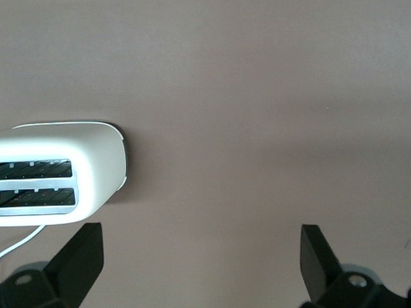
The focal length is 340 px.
axial distance tip to the cream two-slot toaster at (33, 175): 343 mm
lateral correction for the cream two-slot toaster at (33, 175): left 280 mm
